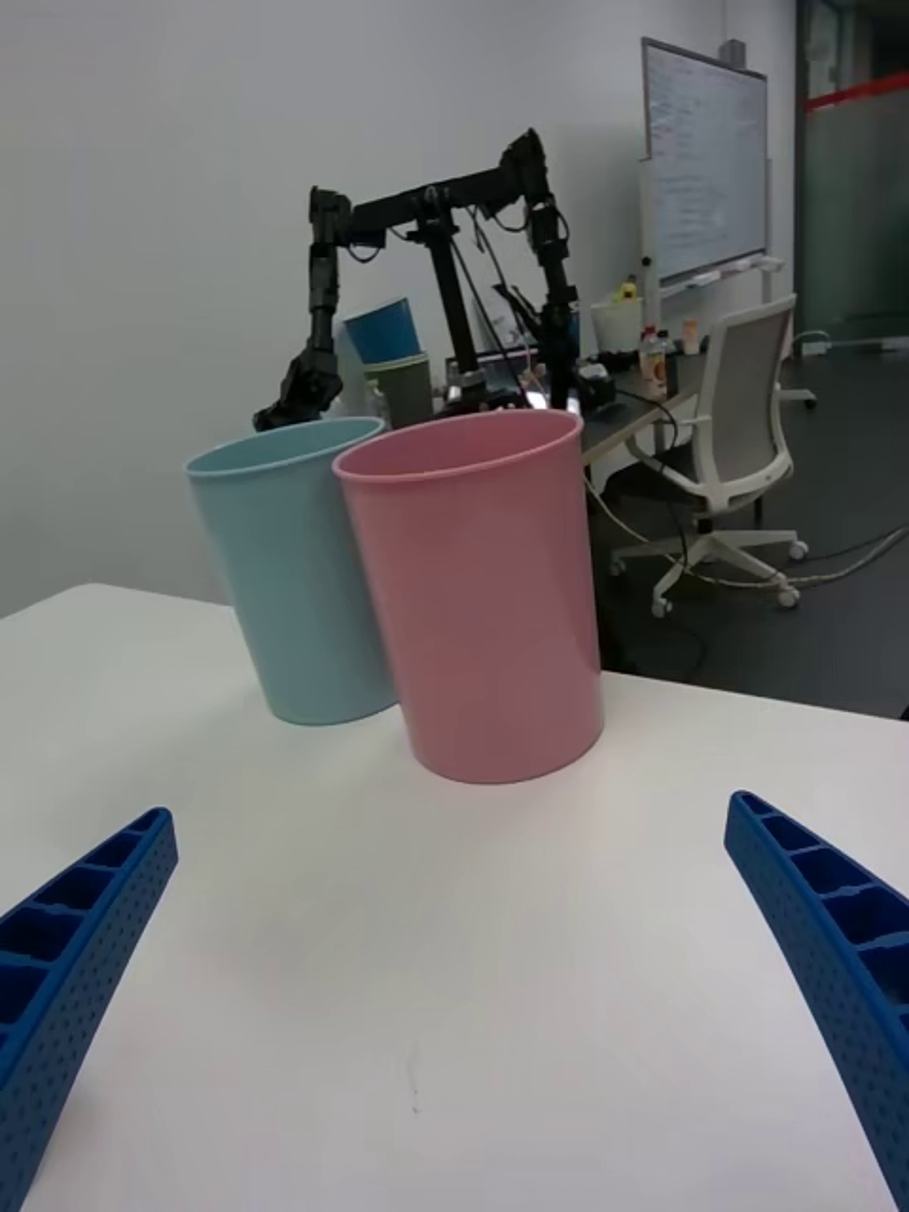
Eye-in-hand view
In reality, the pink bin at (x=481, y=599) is 0.143 m wide.
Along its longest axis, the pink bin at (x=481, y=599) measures 0.267 m.
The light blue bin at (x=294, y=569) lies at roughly 0.559 m from the camera.
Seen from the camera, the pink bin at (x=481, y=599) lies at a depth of 0.444 m.
